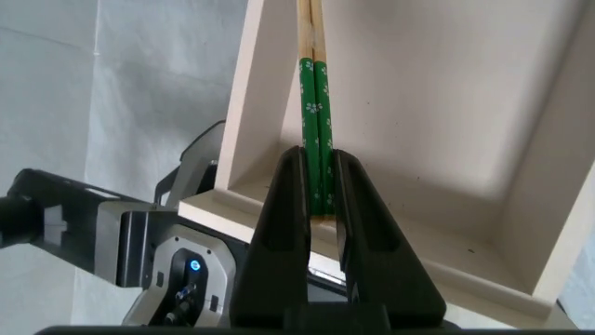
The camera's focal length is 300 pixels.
(1) What distance separates pixel [59, 202] from pixel [465, 137] (meters)? A rough figure will do.
Solution: 0.65 m
(2) More than 0.2 m between the camera and pixel [528, 84]? Return a boolean.
Solution: true
(3) How much distance separates the camera from pixel [121, 21] (meters)? A rough figure will do.
Solution: 1.00 m
(4) Looking at this photo, would you say pixel [60, 208] is nearer to the camera than pixel [476, 293]? Return a boolean.
Solution: false
(5) Depth to pixel [137, 115], please. I need it in meters. A rough figure will do.
Solution: 1.04 m
(6) Need depth of pixel [465, 137] from the camera. I need it in meters. A rough figure will do.
Solution: 0.41 m
(7) i need the depth for pixel [59, 202]
I need it in meters. A rough figure will do.
Solution: 0.52 m
